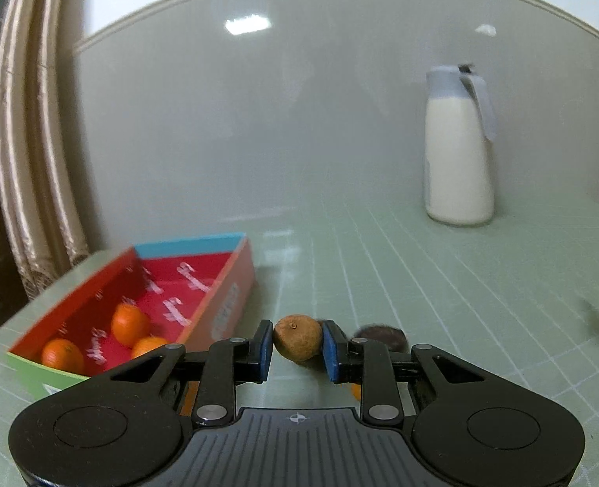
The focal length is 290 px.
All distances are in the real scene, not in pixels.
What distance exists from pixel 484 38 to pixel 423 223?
0.438 metres

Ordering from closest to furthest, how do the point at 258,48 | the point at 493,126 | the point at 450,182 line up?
1. the point at 493,126
2. the point at 450,182
3. the point at 258,48

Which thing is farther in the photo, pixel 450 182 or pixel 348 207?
pixel 348 207

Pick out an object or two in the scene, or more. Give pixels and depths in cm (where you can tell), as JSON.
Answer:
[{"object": "table", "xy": [435, 284], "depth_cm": 28.0}, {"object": "box", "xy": [224, 300], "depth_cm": 22.7}, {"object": "brown fruit", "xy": [297, 341]}]

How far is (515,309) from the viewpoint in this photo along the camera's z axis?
21.1 cm

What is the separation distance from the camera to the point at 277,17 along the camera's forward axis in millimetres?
437

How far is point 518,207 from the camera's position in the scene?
48.4cm

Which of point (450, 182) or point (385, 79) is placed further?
point (385, 79)

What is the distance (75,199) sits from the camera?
56.2 cm

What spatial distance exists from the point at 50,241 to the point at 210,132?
461 mm

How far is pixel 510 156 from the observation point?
48.4 centimetres

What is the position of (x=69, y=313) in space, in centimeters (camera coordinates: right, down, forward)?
(-22.5, 6.6, 21.5)

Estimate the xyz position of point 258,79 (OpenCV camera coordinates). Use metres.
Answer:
(-0.075, -0.307, 0.482)

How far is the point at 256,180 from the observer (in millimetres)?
548

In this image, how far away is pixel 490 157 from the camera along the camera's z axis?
37.7 cm

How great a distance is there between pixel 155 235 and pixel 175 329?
412mm

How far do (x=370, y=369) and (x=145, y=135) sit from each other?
624 mm

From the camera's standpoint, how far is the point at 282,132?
1.690ft
